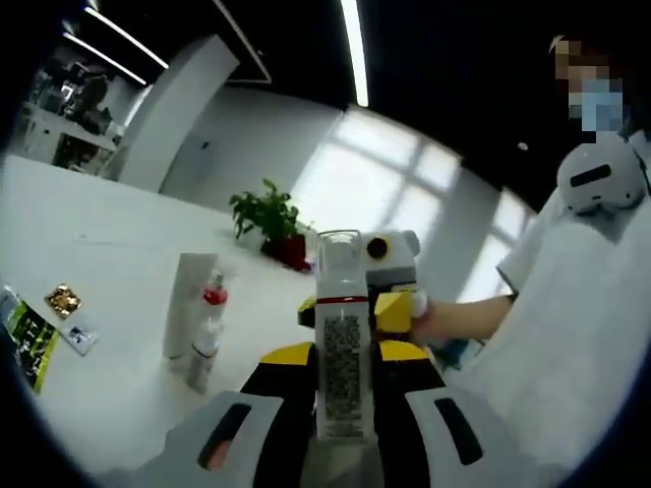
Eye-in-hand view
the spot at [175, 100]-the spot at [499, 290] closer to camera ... The spot at [175, 100].
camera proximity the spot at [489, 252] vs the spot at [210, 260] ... The spot at [210, 260].
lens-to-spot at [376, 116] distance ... 2.53 m.
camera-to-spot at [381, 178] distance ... 2.48 m.
